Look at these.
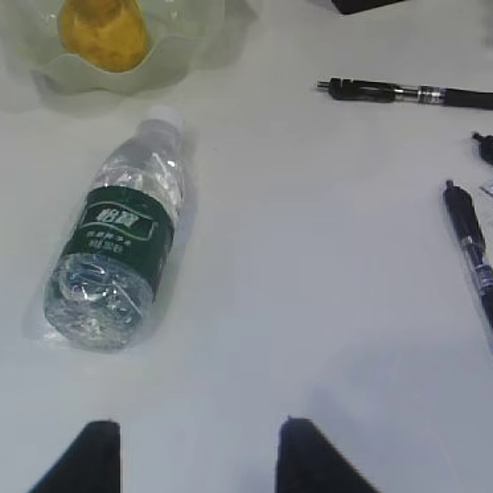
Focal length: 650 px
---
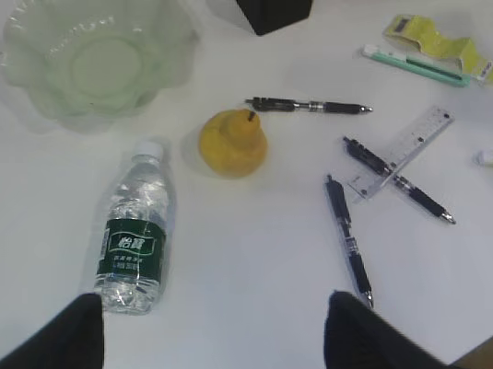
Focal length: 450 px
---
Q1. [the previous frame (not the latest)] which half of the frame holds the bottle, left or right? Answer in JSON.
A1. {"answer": "left"}

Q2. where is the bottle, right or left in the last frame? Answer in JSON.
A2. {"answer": "left"}

